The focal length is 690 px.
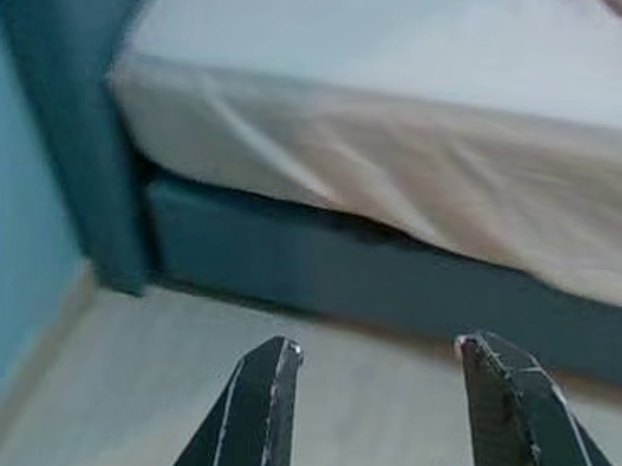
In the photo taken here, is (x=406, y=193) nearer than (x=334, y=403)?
Yes

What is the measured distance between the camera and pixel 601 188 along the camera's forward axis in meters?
0.642

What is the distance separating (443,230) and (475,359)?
62.9cm

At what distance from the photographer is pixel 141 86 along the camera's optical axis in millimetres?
758

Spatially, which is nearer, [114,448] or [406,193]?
[406,193]

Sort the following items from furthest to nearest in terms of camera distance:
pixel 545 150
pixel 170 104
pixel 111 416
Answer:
1. pixel 111 416
2. pixel 170 104
3. pixel 545 150

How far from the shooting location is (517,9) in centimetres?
75.9

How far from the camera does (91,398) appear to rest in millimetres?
893

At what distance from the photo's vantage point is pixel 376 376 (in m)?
0.915

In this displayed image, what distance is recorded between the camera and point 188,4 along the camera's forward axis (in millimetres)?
785

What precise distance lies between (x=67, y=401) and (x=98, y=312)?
0.141 metres

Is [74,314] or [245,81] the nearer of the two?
[245,81]

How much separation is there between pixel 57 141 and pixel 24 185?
0.065 meters

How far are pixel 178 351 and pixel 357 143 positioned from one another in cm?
41.8

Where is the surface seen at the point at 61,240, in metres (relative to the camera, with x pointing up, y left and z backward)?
(-0.010, 0.329, -0.908)

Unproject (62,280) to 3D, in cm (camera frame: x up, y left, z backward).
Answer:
(-6.5, 33.7, -93.5)

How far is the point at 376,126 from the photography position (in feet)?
2.237

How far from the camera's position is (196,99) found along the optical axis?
0.740 m

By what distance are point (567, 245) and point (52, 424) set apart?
65.8 centimetres

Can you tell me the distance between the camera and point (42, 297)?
35.58 inches

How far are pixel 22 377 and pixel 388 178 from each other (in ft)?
1.782

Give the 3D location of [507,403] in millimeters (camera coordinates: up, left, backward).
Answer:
(-22, -26, -88)

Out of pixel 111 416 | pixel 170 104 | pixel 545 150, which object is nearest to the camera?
pixel 545 150
